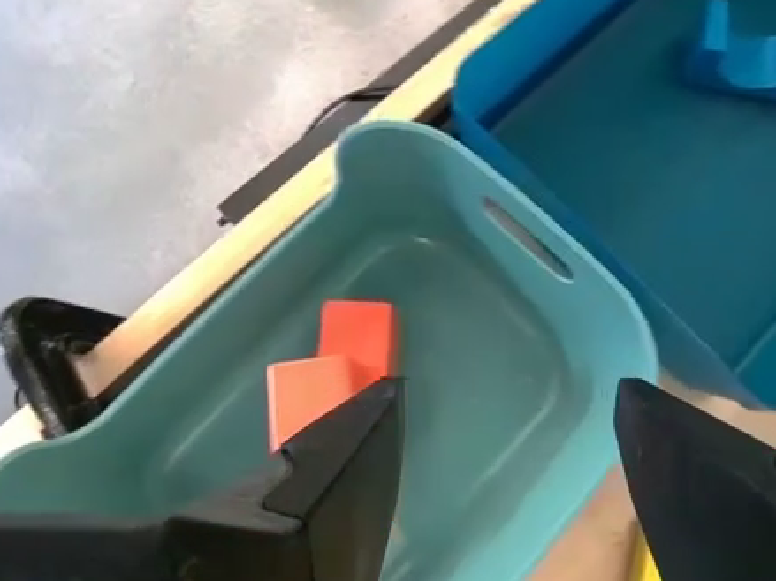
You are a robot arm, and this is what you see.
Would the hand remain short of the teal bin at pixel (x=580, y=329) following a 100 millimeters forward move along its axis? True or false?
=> True
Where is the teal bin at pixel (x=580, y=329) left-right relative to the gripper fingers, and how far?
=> Right: 35 millimeters
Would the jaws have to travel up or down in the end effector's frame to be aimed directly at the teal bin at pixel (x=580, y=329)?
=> Down
